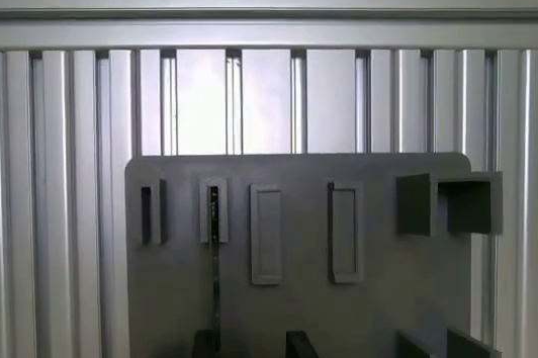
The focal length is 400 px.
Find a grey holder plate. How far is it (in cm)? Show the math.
Position in the image: (321, 256)
Edges: (129, 303), (469, 300)
Size in pixels = √((469 − 129)² + (303 − 300)²) = 340 px
Physical size ≈ 20.6 cm
Depth = focal length × physical size / size in pixels = 400 × 20.6 / 340 = 24.2 cm
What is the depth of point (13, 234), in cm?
23.8
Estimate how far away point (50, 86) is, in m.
0.237
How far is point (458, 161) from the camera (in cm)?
24.0
